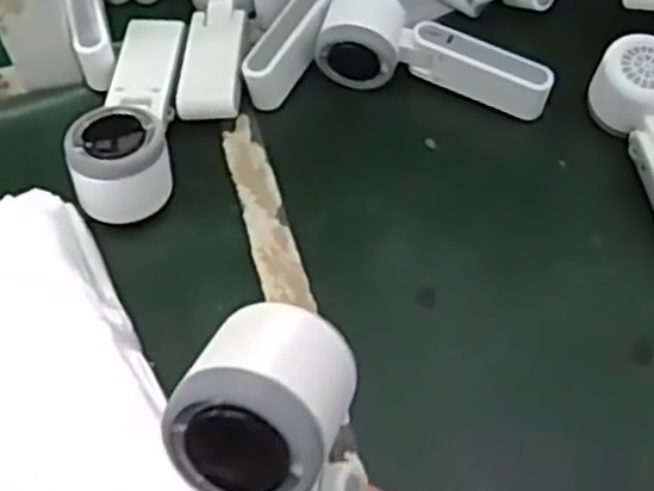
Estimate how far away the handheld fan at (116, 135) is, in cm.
57.6
